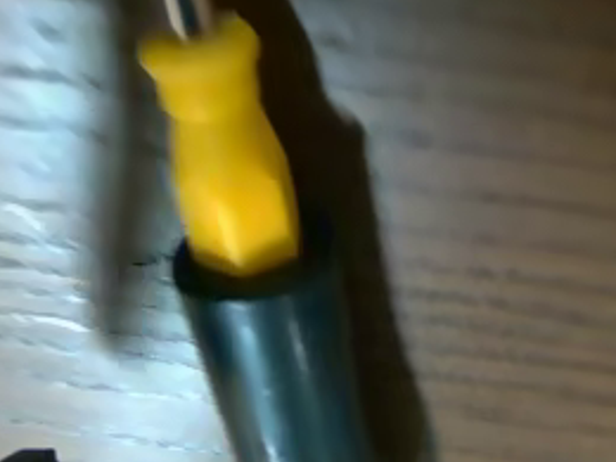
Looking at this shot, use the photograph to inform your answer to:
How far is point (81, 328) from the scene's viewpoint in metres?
0.11

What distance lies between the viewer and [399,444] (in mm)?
116

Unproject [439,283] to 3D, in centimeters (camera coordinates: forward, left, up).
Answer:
(9.6, -1.7, -0.7)

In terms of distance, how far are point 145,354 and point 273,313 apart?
0.04 m

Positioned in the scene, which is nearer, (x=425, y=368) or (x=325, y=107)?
(x=325, y=107)

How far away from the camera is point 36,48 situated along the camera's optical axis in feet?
0.27

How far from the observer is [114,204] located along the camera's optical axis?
0.10m

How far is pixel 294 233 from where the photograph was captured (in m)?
0.08

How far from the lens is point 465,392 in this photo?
108 mm

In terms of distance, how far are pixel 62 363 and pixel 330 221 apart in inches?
2.01

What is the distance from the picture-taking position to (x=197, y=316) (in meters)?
0.08

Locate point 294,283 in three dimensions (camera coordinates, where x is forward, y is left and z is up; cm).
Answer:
(7.9, 0.1, -0.5)

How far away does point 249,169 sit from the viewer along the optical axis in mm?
74

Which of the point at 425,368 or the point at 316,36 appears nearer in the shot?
the point at 316,36

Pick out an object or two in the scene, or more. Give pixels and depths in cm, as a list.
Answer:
- screwdriver (302,448): 9.0 cm

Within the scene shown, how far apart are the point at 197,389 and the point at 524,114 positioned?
6.2 cm
